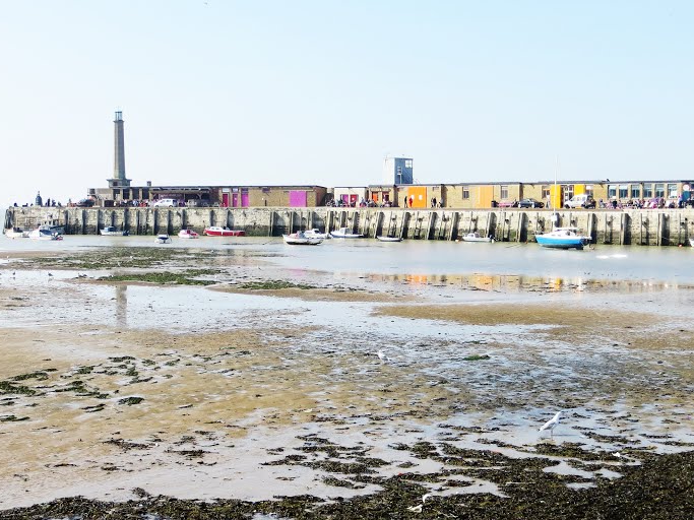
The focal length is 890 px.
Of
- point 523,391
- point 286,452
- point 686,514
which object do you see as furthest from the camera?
point 523,391

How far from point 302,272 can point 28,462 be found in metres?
33.9

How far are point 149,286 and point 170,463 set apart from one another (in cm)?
2605

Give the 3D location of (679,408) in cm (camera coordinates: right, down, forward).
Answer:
(538, 242, 1402)

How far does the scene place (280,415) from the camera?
1402 cm

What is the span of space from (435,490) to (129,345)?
12.8 meters

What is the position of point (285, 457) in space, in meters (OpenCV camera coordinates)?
(-0.81, 2.59, 11.70)

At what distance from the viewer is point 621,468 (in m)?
10.7

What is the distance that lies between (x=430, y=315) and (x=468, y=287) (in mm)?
9973

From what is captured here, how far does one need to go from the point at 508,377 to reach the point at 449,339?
5140mm

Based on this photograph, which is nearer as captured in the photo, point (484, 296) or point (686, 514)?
point (686, 514)

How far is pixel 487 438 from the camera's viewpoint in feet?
40.6

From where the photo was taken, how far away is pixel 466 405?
14532mm

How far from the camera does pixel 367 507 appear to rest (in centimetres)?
955

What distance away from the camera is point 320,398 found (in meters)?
15.2

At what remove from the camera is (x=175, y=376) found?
17.3 m

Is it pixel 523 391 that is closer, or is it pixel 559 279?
pixel 523 391

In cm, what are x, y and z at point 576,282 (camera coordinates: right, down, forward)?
(1015, 101, 3859)

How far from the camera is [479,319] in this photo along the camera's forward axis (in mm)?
26136

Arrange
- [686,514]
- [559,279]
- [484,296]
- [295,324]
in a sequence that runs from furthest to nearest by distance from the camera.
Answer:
[559,279] > [484,296] > [295,324] > [686,514]

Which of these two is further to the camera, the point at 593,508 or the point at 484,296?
the point at 484,296

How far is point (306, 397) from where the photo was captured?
15308 millimetres

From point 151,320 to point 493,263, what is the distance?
96.6 ft
